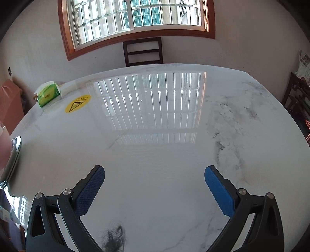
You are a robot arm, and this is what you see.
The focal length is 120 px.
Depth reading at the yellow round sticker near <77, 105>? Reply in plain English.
That's 11.9 in.
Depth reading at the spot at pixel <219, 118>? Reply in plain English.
That's 7.9 in.
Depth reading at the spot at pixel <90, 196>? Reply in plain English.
That's 2.9 in.
